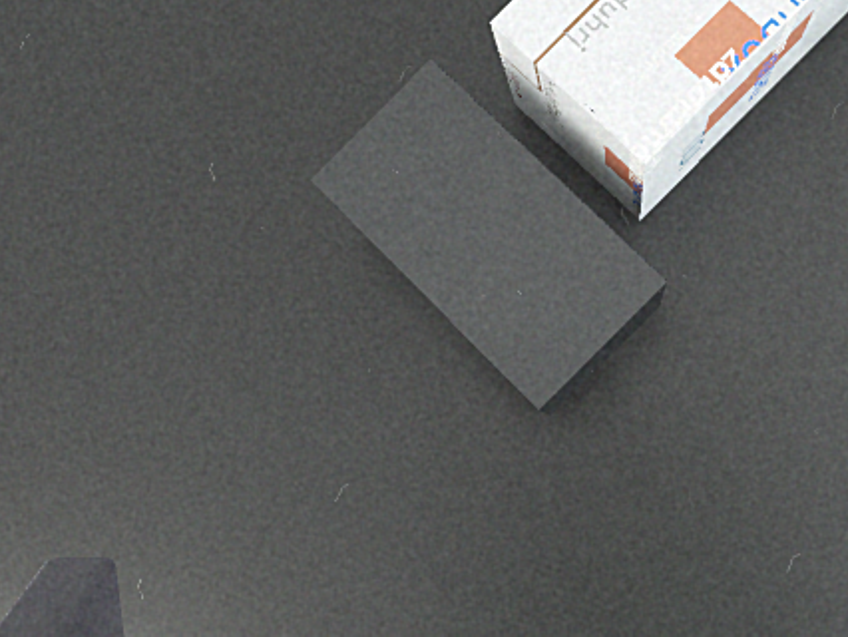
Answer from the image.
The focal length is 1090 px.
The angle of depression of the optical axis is 78°.
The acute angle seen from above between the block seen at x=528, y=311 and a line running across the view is 46°.
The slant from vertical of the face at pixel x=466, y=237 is 90°.
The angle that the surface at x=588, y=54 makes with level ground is 0°.
